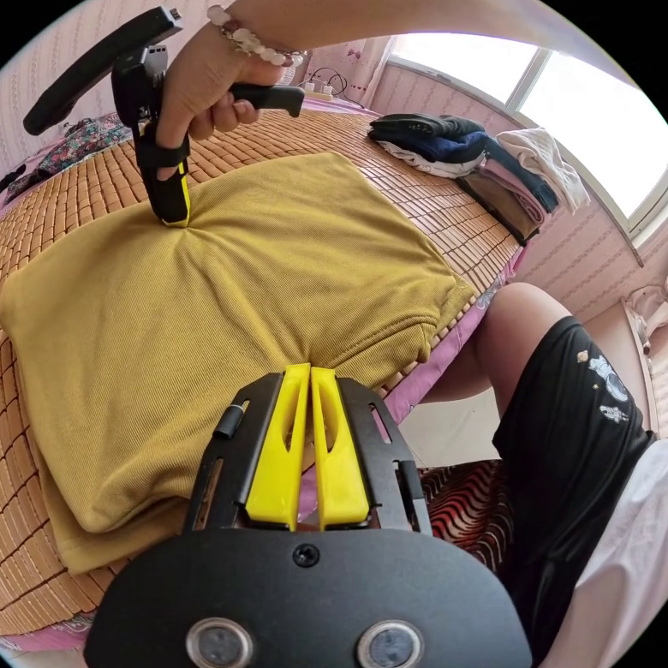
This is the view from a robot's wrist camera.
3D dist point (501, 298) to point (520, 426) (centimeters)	18.4
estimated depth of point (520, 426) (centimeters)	20.3
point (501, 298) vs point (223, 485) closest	point (223, 485)
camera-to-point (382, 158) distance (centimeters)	44.1
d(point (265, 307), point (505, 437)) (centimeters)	28.3
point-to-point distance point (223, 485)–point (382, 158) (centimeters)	58.8
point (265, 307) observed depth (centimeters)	15.7
